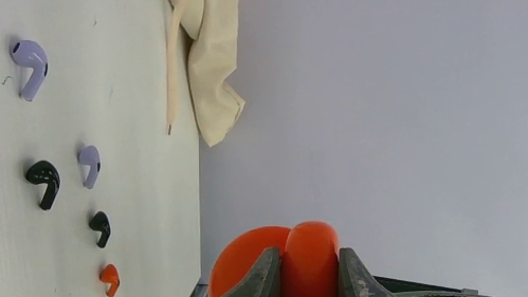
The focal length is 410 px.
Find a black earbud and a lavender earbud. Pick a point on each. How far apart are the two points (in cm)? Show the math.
Black earbud: pixel (41, 173), depth: about 24.2 cm
Lavender earbud: pixel (28, 53), depth: about 22.6 cm
Offset across the image: about 6.6 cm
Depth offset = 24.2 - 22.6 = 1.6 cm
Total distance = sqrt(offset across the image^2 + depth offset^2) = sqrt(6.6^2 + 1.6^2) = 6.8 cm
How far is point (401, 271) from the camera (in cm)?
84.3
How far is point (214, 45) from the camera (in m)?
0.60
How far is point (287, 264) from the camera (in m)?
0.14
